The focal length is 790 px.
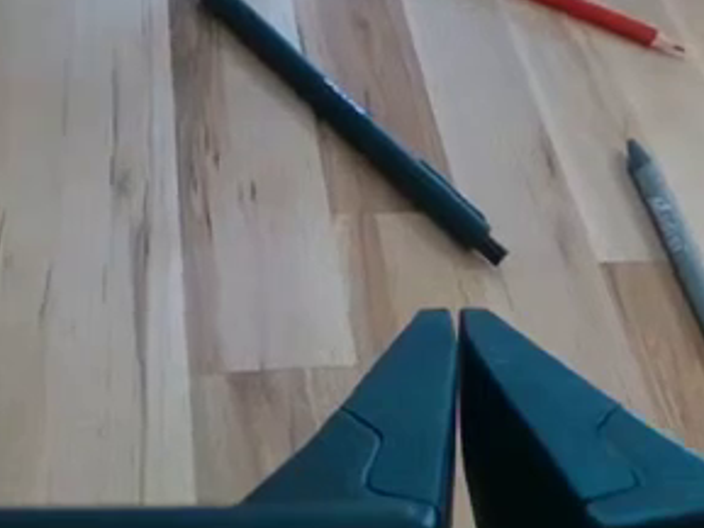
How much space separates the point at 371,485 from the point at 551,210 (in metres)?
0.21

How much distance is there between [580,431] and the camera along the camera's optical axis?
7.1 centimetres

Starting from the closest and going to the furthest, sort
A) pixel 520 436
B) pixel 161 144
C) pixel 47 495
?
pixel 520 436 < pixel 47 495 < pixel 161 144

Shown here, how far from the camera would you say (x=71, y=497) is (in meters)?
0.18

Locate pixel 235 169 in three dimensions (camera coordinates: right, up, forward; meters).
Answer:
(-0.034, 0.028, 0.234)

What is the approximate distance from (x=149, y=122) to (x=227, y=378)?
0.08m

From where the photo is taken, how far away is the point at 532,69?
0.30 metres

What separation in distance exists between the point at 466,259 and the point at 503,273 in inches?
0.48

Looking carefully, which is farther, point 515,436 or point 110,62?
point 110,62

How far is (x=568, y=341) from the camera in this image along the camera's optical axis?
0.767 ft

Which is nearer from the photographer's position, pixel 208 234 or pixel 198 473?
pixel 198 473

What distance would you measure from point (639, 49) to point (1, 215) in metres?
0.26

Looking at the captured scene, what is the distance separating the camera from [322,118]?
254 millimetres

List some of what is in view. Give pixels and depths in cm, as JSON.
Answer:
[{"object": "black pen", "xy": [352, 125], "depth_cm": 24.9}]

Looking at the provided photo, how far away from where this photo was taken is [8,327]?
0.631 feet

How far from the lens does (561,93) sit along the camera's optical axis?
11.57 inches

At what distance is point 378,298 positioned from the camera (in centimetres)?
22.4

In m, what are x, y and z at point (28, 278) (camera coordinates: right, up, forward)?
(-0.080, -0.003, 0.200)
